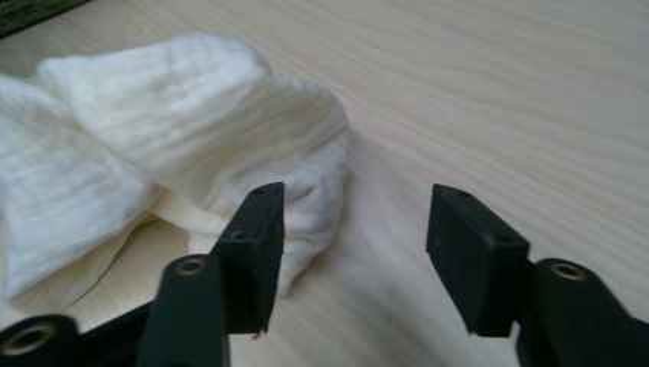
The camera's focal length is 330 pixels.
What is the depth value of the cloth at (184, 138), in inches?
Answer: Around 4.8 inches.
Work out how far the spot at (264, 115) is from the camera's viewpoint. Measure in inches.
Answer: 5.0 inches, roughly.
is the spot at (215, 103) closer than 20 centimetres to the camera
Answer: yes
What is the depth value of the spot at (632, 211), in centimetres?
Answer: 14.2 centimetres.
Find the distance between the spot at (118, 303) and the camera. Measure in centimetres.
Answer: Estimated at 13.9 centimetres.
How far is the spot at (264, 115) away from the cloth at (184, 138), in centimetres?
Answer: It comes to 3.0 centimetres.
